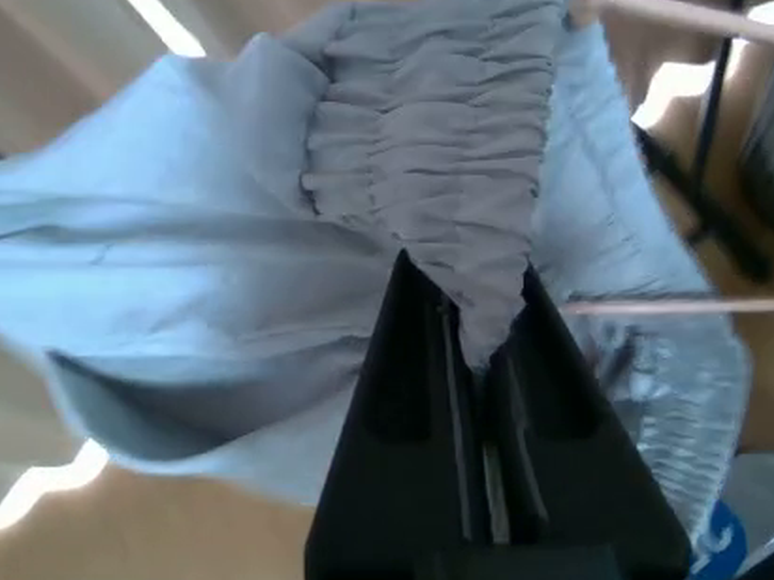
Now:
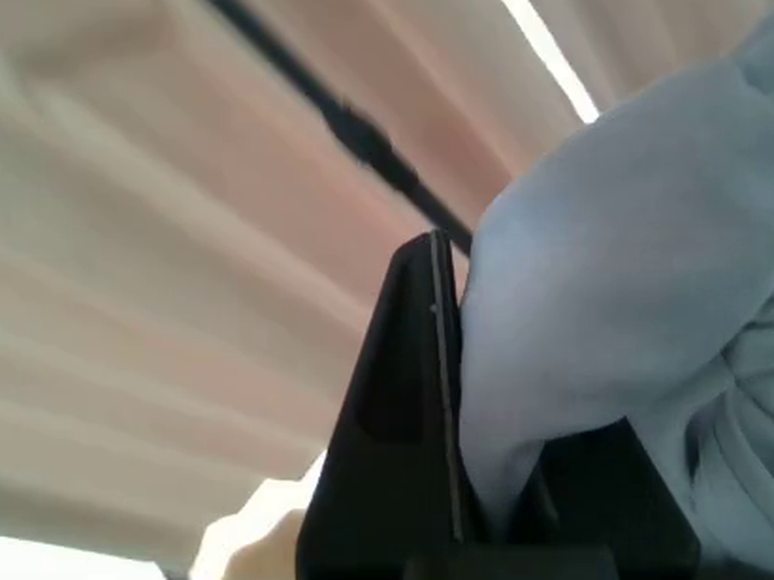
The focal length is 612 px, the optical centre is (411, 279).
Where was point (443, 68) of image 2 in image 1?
[85, 77]
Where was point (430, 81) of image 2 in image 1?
[72, 89]
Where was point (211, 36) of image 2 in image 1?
out of view
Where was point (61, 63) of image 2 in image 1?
out of view
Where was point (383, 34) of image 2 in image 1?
[5, 41]
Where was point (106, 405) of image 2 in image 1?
out of view
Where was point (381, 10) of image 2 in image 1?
out of view
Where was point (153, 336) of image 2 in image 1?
out of view
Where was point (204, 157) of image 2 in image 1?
out of view
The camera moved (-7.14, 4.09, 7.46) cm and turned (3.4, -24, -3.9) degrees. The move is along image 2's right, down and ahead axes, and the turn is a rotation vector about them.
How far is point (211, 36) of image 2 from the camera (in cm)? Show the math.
In image 1: out of view, so can't triangulate
Depth by eye: about 55.7 cm
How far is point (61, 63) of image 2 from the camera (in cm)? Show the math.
In image 1: out of view, so can't triangulate
Depth by eye: about 54.0 cm
